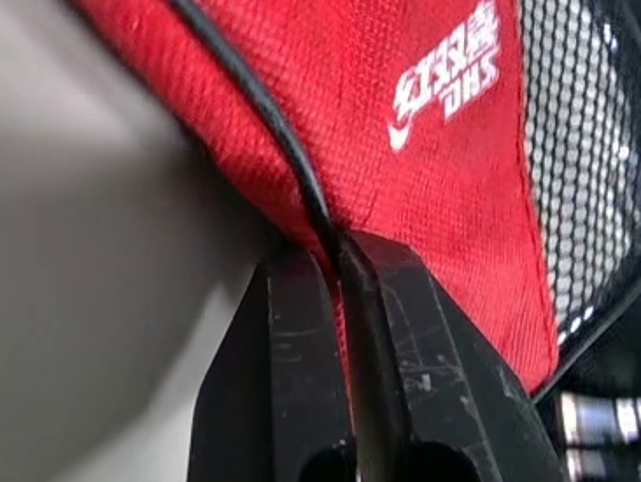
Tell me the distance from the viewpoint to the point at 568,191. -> 17.1 cm
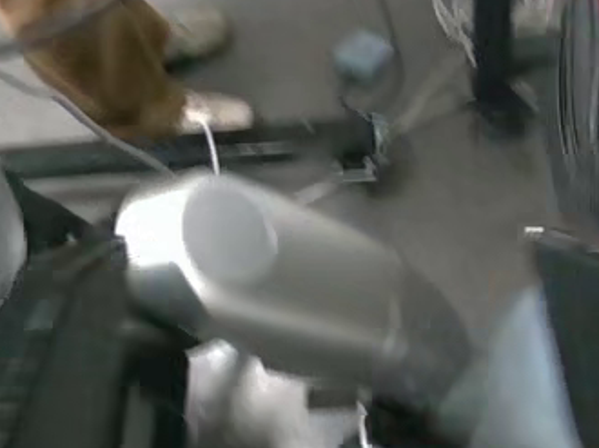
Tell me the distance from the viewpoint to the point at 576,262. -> 9.8 cm
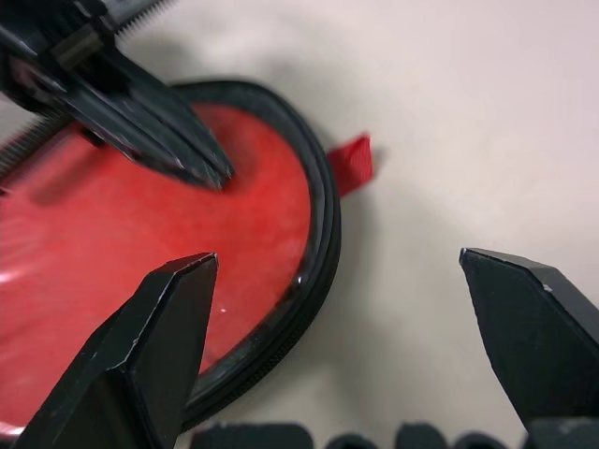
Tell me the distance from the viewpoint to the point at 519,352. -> 7.5 cm
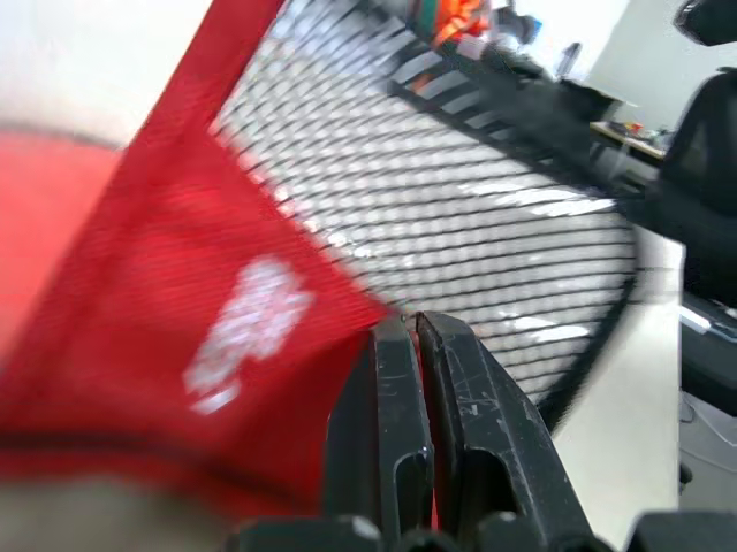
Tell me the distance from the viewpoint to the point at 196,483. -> 10.3 cm
